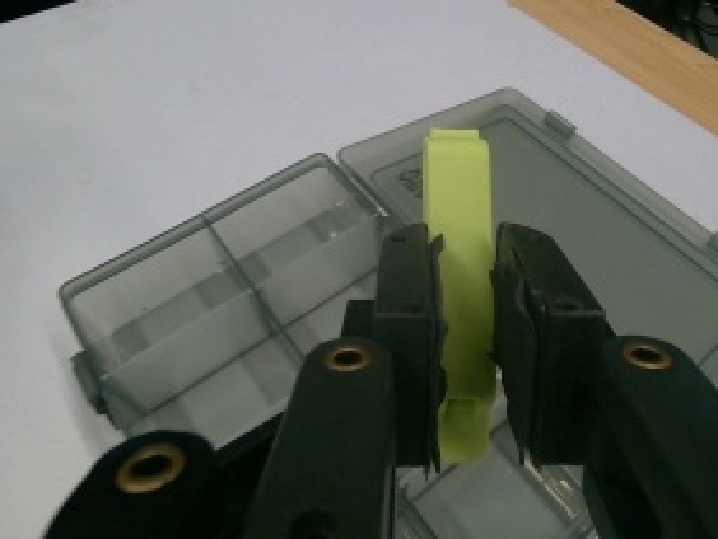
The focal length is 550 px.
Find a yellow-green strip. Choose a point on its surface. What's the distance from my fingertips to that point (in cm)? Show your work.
Where the fingertips would meet: at (457, 276), depth ≈ 11.2 cm
Yellow-green strip: at (459, 245), depth ≈ 9.3 cm
Ahead = object depth - fingertip depth = 9.3 - 11.2 = -1.9 cm
Right of the fingertips ≈ -0.1 cm
Down from the fingertips ≈ -0.7 cm
Distance = sqrt(ahead^2 + right^2 + down^2) = sqrt((-1.9)^2 + (-0.1)^2 + (-0.7)^2) = 2.0 cm
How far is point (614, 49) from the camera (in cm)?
42.2
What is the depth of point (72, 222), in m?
0.296
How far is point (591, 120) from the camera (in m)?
0.348
